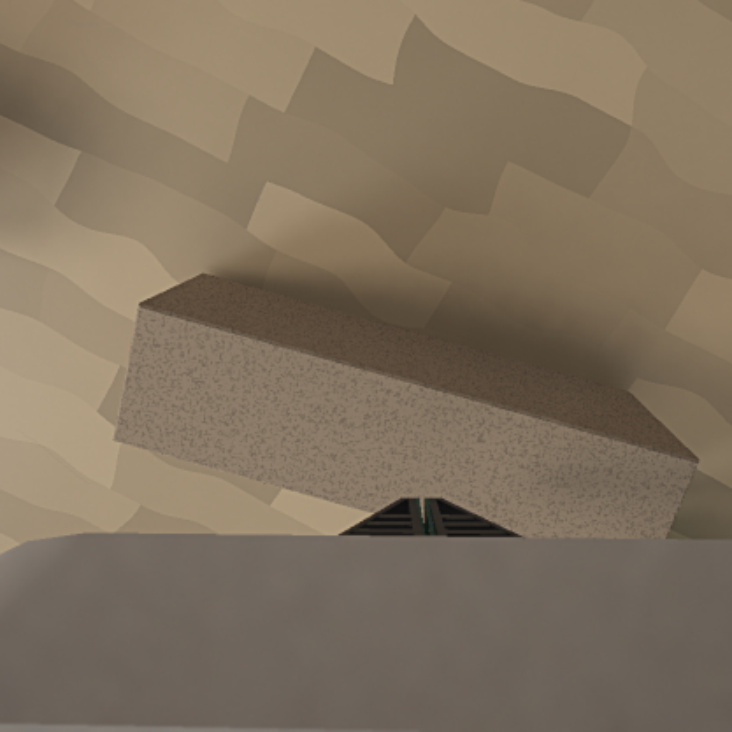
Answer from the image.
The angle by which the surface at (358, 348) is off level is 90 degrees.
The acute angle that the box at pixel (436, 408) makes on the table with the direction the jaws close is 15 degrees.
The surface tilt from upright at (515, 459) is 90 degrees.
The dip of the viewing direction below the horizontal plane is 72 degrees.
